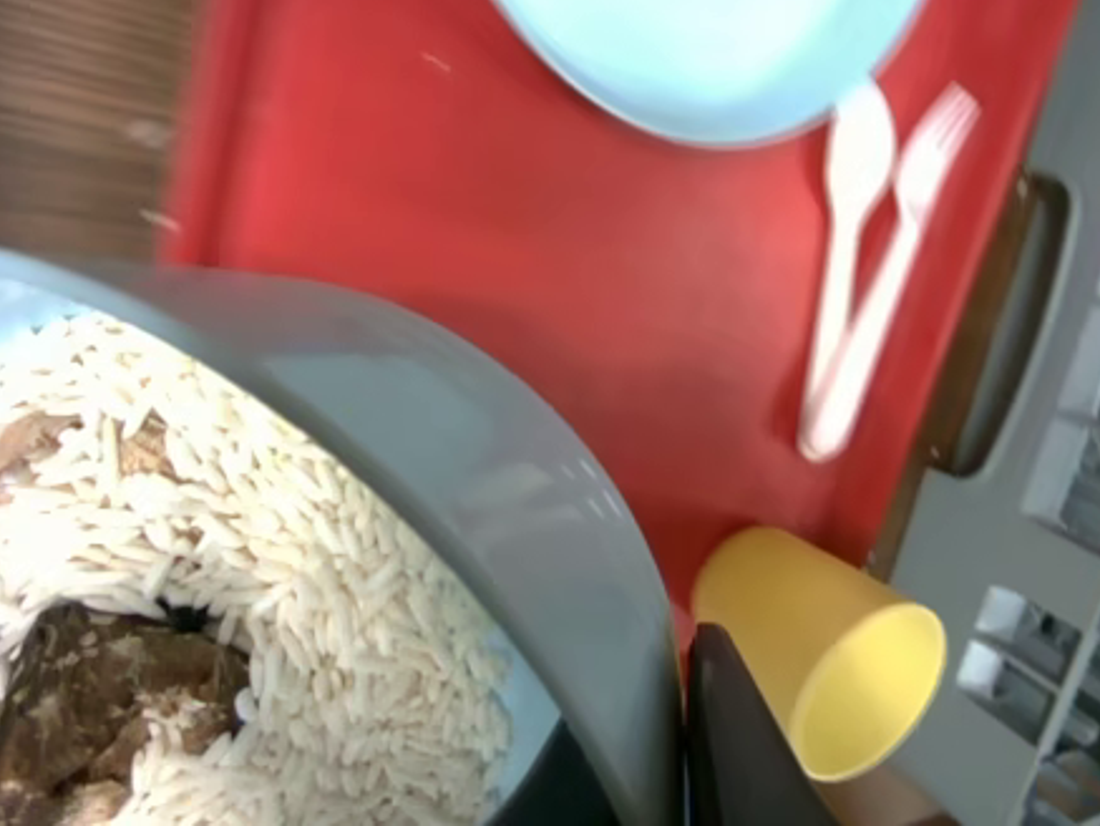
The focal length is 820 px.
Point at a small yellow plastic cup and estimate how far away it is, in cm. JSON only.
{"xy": [839, 696], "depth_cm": 32.8}
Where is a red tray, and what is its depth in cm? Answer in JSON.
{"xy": [404, 169], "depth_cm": 23.7}
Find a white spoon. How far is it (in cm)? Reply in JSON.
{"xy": [862, 147], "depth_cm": 31.4}
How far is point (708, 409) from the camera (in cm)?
32.4
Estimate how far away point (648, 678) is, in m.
0.078
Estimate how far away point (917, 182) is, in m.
0.335
